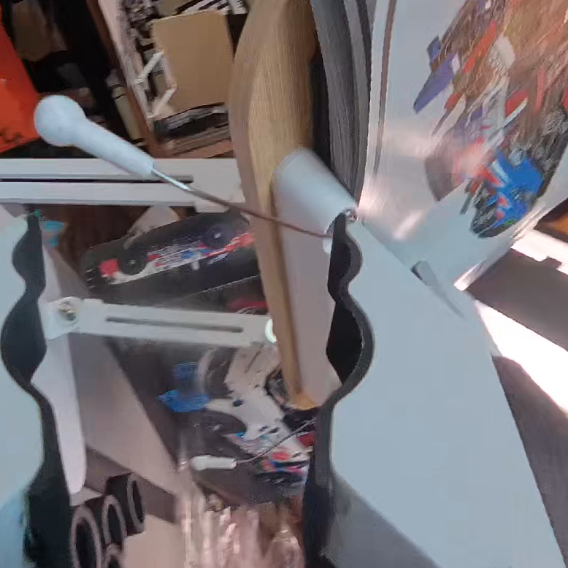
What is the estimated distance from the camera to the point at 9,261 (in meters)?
0.105

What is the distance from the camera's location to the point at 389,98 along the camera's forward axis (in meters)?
0.150

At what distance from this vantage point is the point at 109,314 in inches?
13.91

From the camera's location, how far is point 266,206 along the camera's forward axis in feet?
0.589

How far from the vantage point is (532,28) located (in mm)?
190

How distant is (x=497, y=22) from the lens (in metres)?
0.169

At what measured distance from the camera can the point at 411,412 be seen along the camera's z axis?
0.279 feet
